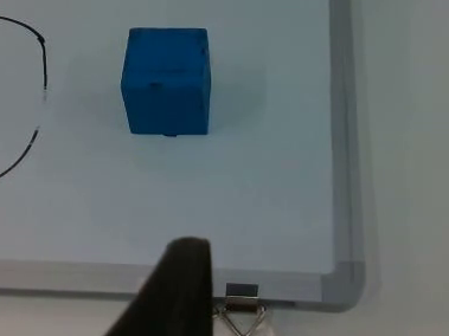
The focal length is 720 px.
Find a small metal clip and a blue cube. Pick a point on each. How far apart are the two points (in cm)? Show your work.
Small metal clip: pixel (243, 311), depth: about 39.3 cm
Blue cube: pixel (167, 79), depth: about 42.4 cm
Gap in the image plane: about 13.4 cm
Depth gap = 42.4 - 39.3 = 3.1 cm
Distance = sqrt(gap in the image plane^2 + depth gap^2) = sqrt(13.4^2 + 3.1^2) = 13.8 cm
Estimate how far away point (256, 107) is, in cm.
47.8
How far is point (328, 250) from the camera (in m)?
0.408
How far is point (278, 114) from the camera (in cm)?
47.3
